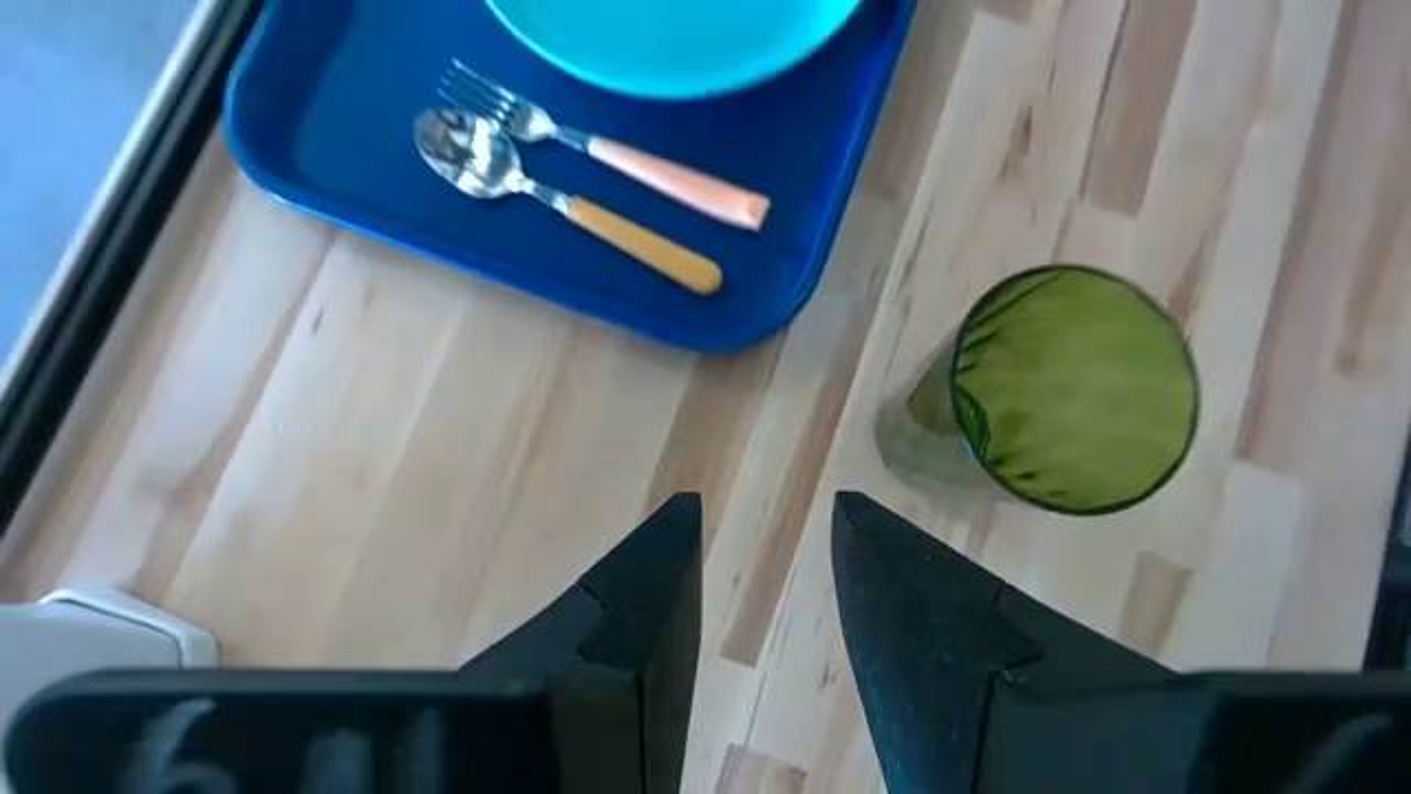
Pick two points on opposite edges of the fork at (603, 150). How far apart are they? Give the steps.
Physical size ≈ 21.5 cm
Opposite edges: (441, 79), (762, 221)
Size in pixels = √((762 - 441)² + (221 - 79)²) = 351 px
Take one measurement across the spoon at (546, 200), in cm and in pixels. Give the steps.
Physical size ≈ 17.1 cm
Opposite edges: (417, 118), (670, 279)
Size in pixels = √((670 - 417)² + (279 - 118)²) = 300 px
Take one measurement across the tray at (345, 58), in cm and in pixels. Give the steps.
Physical size ≈ 34.0 cm
Opposite edges: (252, 176), (854, 176)
Size in pixels = 854 - 252 = 602 px
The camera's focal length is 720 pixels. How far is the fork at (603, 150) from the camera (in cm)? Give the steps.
Depth = focal length × physical size / size in pixels = 720 × 21.5 / 351 = 44.1 cm
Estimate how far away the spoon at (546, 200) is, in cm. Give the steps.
Depth = focal length × physical size / size in pixels = 720 × 17.1 / 300 = 41.0 cm
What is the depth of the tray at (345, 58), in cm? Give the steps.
Depth = focal length × physical size / size in pixels = 720 × 34.0 / 602 = 40.7 cm
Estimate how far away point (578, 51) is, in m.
0.403
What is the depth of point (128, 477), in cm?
39.0
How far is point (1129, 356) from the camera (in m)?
0.278
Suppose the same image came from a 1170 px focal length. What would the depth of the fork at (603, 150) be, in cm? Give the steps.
Depth = focal length × physical size / size in pixels = 1170 × 21.5 / 351 = 71.7 cm
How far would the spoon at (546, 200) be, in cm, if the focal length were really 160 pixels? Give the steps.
Depth = focal length × physical size / size in pixels = 160 × 17.1 / 300 = 9.1 cm
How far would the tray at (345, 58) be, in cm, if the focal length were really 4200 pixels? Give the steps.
Depth = focal length × physical size / size in pixels = 4200 × 34.0 / 602 = 237.2 cm
